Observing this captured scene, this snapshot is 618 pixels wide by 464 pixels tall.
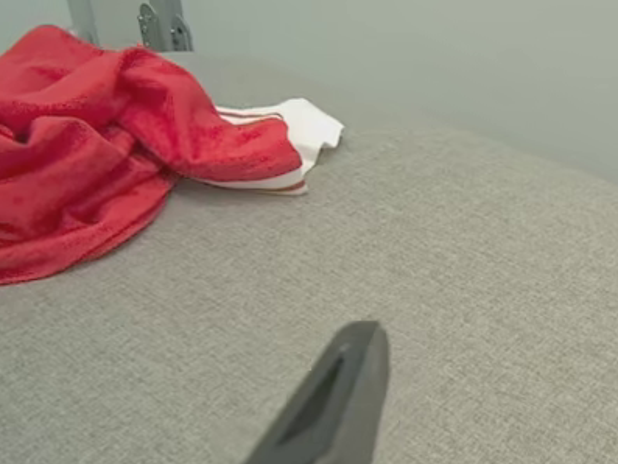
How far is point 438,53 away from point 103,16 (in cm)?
41.3

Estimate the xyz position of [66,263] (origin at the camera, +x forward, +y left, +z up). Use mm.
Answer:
(332, 91, -13)

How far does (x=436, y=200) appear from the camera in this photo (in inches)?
14.41

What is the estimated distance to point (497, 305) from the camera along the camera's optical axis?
29.0cm

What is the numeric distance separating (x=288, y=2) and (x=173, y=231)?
0.565 m

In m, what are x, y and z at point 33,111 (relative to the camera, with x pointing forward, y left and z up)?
(0.339, 0.104, 0.046)

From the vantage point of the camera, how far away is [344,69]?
84.9 cm

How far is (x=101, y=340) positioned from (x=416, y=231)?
5.22 inches

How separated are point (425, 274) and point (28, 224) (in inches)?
5.98

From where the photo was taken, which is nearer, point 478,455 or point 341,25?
point 478,455

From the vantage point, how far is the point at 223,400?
0.262 meters

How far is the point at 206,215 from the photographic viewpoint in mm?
361

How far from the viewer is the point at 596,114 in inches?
25.56

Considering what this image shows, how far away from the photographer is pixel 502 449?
228mm

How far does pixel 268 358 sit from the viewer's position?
0.908 ft

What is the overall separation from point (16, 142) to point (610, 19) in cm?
47.3

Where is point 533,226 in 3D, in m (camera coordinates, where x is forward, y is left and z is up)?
(0.342, -0.102, 0.003)

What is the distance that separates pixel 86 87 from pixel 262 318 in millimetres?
131

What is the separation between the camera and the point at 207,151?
14.36 inches
